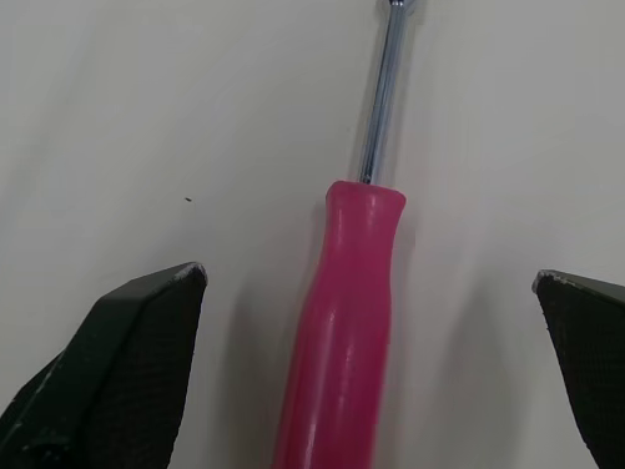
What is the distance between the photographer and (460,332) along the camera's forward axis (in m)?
0.121

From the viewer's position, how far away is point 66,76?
0.441 feet

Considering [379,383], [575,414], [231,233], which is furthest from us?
[231,233]

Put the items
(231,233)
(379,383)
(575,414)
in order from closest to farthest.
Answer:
(575,414), (379,383), (231,233)

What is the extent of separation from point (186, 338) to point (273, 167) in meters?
0.056

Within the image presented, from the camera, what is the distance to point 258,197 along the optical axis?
0.128 m

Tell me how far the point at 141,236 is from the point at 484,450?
0.100 m

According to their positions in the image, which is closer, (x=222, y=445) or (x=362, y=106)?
(x=222, y=445)

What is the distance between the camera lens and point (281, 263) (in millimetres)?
125

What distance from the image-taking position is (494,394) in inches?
4.60

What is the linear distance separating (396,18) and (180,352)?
0.107 meters

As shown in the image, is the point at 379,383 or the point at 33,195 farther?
the point at 33,195

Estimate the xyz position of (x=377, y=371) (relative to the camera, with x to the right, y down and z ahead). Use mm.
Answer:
(14, 30, 105)

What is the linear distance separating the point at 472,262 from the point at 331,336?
4.5 cm

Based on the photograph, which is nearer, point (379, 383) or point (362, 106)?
point (379, 383)

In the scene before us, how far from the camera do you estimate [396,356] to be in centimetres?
11.9

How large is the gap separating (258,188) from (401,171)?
0.125 ft

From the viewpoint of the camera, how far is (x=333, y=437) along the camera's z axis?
9.9 centimetres

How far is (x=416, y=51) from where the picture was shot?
139 millimetres

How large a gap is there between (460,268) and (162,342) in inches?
3.09

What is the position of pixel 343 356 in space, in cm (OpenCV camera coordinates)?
(0.7, 2.6, 10.3)

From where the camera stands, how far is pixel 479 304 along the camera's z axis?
4.82 inches

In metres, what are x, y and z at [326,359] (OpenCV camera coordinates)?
(0.003, 0.027, 0.103)
